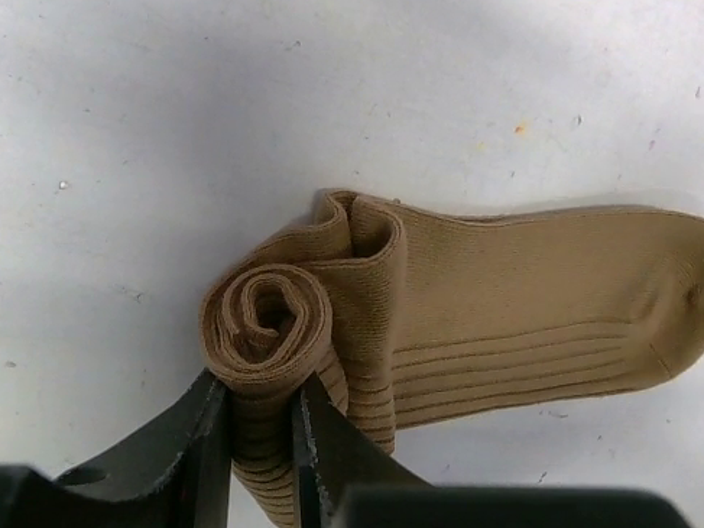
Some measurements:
What is the depth gap between the gripper fingertips and the tan sock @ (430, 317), along the approach direction only?
A. 14 mm
B. 149 mm
C. 68 mm
D. 31 mm
Answer: D.
how far left or right do the fingers have to go to be in line with the tan sock
A. right by 51 mm
B. left by 51 mm
Answer: A.
